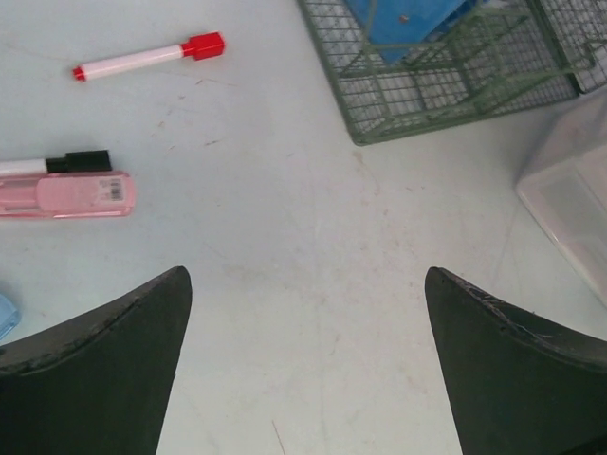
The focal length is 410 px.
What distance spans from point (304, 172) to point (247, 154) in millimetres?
47

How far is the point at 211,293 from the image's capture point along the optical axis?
260mm

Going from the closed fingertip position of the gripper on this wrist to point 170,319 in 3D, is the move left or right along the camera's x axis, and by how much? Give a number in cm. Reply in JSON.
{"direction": "left", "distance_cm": 4.3}

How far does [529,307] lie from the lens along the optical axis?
389 mm

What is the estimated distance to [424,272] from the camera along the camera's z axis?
34.2 cm

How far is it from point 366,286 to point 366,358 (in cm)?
5.3

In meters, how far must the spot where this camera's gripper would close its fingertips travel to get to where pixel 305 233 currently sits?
0.15

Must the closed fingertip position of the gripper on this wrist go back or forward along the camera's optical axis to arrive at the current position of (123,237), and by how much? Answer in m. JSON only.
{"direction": "forward", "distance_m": 0.096}

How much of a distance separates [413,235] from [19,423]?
1.036 ft

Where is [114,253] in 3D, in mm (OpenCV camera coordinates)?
(-111, 15, 241)

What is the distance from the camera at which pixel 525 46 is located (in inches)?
20.02

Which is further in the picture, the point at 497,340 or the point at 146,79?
the point at 146,79

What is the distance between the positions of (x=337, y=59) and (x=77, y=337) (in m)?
0.33

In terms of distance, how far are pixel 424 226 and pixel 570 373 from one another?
297mm

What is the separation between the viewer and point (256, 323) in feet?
0.88

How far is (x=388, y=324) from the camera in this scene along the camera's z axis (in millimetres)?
312

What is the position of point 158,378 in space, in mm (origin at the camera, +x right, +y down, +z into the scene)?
(-42, 44, 119)

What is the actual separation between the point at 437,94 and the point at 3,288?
389 millimetres

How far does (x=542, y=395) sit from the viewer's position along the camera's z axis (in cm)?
7.4

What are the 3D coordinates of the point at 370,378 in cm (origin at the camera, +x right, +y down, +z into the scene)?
(4.9, 11.0, 29.4)

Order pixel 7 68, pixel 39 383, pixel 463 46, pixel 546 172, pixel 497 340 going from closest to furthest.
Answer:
1. pixel 39 383
2. pixel 497 340
3. pixel 7 68
4. pixel 546 172
5. pixel 463 46

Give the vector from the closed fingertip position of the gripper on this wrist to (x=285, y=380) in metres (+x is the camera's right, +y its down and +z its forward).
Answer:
(-0.012, 0.082, 0.117)

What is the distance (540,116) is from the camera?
0.48 meters

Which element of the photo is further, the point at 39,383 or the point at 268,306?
the point at 268,306

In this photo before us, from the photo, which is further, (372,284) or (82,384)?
(372,284)

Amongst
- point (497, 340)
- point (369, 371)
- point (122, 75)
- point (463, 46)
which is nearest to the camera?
point (497, 340)

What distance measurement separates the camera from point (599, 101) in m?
0.44
